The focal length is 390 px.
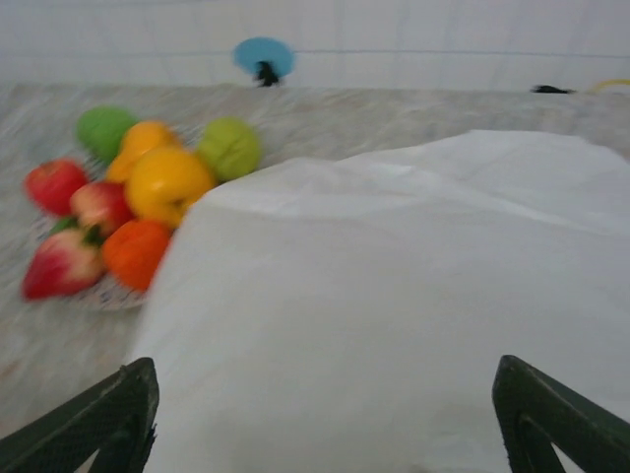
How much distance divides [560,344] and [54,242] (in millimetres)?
432

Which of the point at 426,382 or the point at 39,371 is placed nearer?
the point at 426,382

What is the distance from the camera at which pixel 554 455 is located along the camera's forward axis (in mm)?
78

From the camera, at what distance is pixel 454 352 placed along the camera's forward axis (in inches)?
11.18

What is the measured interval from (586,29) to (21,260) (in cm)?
68.1

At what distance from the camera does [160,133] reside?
404 millimetres

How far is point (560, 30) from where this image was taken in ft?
1.47

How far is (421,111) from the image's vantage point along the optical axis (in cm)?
48.4

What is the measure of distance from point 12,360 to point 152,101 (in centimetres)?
37.8

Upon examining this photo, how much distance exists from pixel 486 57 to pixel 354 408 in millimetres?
455

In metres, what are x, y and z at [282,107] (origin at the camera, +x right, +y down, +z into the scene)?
(-0.049, -0.173, 0.516)

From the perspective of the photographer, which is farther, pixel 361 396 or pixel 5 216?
pixel 5 216

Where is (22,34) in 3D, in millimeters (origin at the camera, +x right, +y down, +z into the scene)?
(-446, -304, 574)

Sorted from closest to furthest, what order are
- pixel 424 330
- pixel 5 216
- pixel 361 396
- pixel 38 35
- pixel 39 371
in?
pixel 361 396 → pixel 424 330 → pixel 39 371 → pixel 5 216 → pixel 38 35

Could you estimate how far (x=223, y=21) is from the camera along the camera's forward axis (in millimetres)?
508

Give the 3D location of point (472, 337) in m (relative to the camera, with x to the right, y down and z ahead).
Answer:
(0.117, 0.076, 0.292)

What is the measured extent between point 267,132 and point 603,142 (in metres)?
0.39

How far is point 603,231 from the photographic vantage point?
1.166ft

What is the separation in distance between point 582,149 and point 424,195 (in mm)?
200

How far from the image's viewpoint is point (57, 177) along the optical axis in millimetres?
381

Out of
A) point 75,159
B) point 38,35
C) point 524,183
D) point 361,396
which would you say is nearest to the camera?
point 361,396

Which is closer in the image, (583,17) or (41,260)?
(41,260)

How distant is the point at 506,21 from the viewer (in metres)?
0.45
